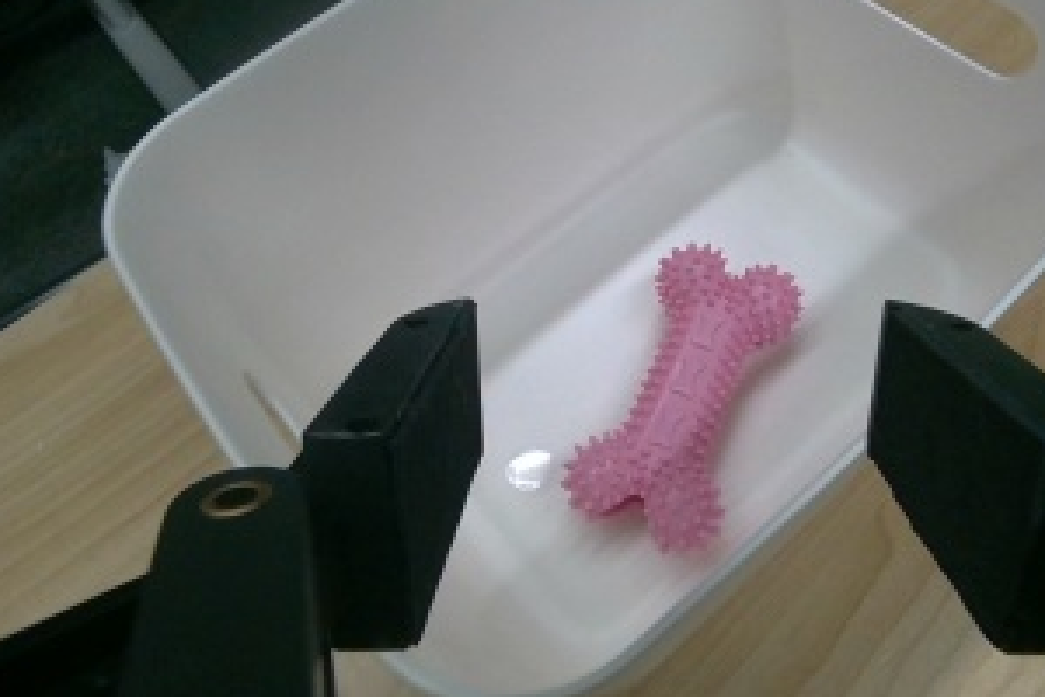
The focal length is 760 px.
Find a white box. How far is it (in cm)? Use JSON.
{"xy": [614, 85], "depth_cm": 31.4}
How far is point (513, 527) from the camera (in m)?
0.282
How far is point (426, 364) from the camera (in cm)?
8.2
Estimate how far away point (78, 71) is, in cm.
135.9
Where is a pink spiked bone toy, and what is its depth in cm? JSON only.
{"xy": [733, 311], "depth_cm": 28.5}
